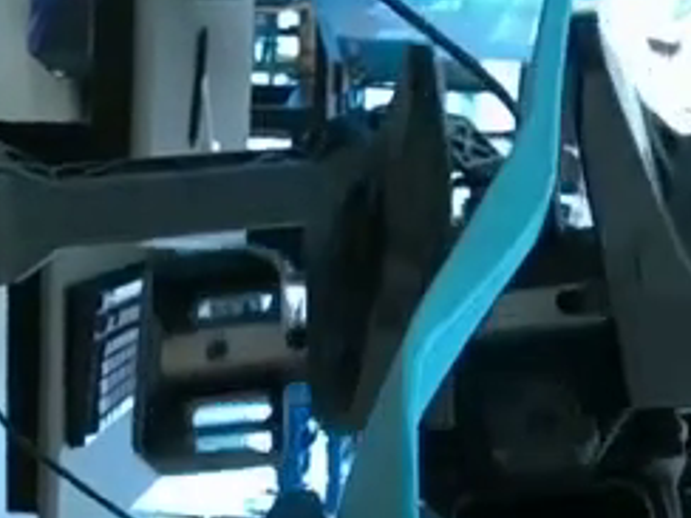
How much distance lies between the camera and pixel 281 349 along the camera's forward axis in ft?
0.727

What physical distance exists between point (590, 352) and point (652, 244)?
37 millimetres

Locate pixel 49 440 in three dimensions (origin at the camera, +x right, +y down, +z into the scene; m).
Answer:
(-0.276, 0.168, 0.818)

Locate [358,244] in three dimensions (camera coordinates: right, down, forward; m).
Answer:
(0.002, -0.003, 0.207)

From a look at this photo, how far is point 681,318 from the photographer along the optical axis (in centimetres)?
17.7

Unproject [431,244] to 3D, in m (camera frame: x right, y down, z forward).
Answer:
(0.014, -0.002, 0.161)

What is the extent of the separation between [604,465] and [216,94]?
94.6cm

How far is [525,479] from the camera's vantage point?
200mm

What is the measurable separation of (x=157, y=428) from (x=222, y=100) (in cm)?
94.3

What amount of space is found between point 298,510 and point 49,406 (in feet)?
2.546

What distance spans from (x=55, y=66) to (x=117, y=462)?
2.311 m

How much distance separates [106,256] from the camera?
2.929ft

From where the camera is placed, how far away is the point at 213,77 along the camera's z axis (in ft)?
3.531

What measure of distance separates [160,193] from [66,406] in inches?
15.39

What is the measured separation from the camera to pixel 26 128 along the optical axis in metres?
0.822

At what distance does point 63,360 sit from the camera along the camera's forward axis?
0.829 metres

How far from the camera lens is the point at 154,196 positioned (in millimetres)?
521

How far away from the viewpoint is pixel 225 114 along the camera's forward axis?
1148 mm
